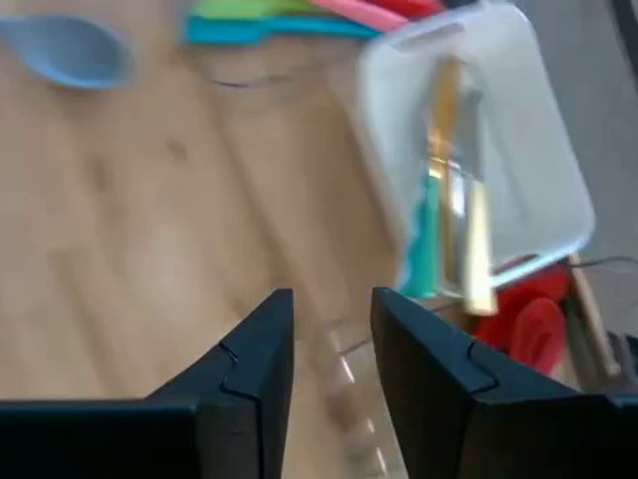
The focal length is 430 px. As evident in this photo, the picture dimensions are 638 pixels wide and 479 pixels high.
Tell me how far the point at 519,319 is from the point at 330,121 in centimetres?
23.9

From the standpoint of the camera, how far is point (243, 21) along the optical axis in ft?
1.19

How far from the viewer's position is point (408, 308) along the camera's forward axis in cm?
9.4

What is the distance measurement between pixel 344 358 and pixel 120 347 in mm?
192

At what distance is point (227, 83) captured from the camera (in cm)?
36.9

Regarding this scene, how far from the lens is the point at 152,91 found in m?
0.36

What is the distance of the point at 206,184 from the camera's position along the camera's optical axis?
36.6 cm

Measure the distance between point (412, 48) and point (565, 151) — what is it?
0.14 metres

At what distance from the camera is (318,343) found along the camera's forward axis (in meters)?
0.38

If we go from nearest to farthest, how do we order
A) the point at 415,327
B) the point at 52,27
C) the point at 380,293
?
1. the point at 415,327
2. the point at 380,293
3. the point at 52,27

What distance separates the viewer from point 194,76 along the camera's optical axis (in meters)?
0.36

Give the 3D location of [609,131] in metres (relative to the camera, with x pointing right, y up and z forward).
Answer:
(0.886, 0.331, 1.353)

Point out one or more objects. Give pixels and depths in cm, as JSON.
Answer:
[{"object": "white bin", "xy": [488, 140], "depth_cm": 40.3}]

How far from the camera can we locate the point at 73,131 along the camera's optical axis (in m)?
0.35

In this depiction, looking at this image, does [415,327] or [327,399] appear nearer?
[415,327]

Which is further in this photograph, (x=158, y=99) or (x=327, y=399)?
(x=327, y=399)

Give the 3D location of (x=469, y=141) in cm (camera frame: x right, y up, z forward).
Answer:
(13.2, 8.6, 38.7)

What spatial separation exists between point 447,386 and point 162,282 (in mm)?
328
